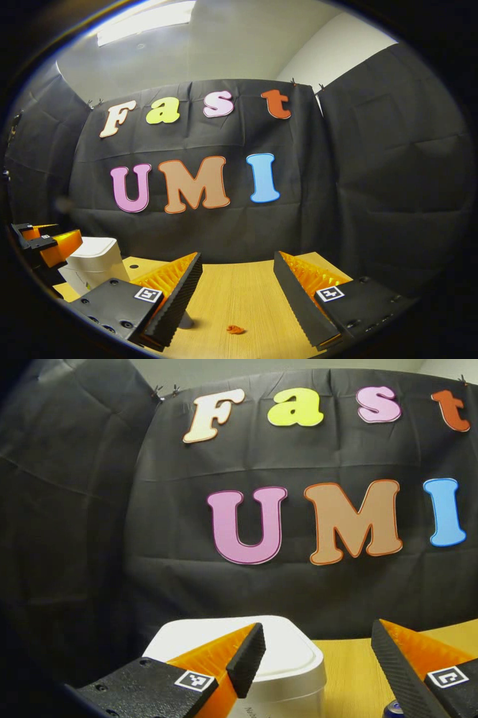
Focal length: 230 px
Question: Distance, the spot at pixel (172, 557) to the spot at pixel (366, 514) in mm? Roughly is fine. Digits only.
Answer: 749

Question: Identify the one closer to the camera: the spot at pixel (296, 489) or the spot at pixel (172, 557).
Answer: spot at pixel (296, 489)

Question: Depth ordering question: the spot at pixel (252, 473) in front of the spot at pixel (157, 558) relative to the camera?
Answer: yes

